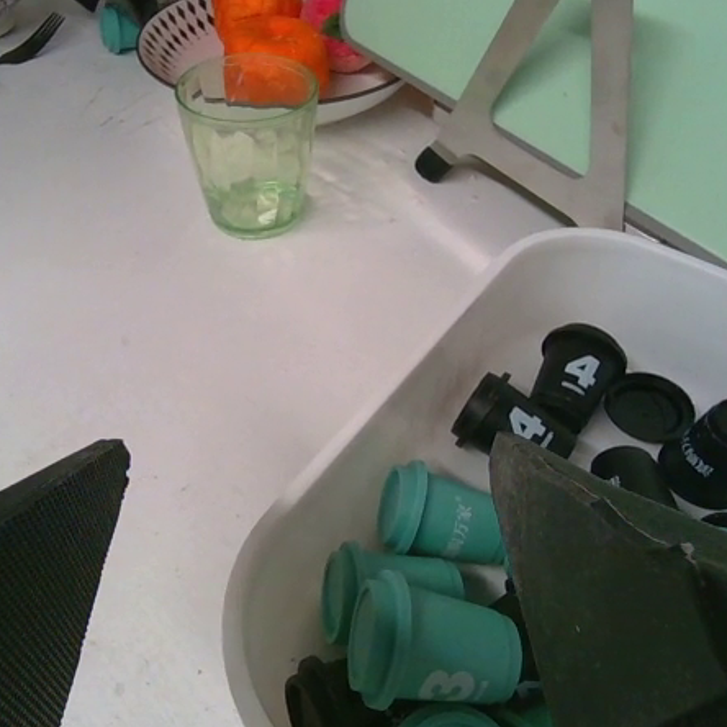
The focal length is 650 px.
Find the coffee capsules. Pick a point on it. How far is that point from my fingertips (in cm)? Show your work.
Where the fingertips would meet: at (282, 455), depth ~ 14.9 cm
Coffee capsules: at (433, 634), depth ~ 16.7 cm
Ahead = object depth - fingertip depth = 16.7 - 14.9 = 1.8 cm
Right of the fingertips ~ 3.8 cm
Down from the fingertips ~ 4.9 cm
Total distance = sqrt(ahead**2 + right**2 + down**2) = sqrt(1.8**2 + 3.8**2 + 4.9**2) = 6.5 cm
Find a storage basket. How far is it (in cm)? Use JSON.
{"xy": [549, 292], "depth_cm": 28.1}
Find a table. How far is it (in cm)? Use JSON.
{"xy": [25, 308], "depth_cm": 33.2}
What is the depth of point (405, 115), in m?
0.452
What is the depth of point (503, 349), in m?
0.288
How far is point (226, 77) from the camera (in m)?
0.353
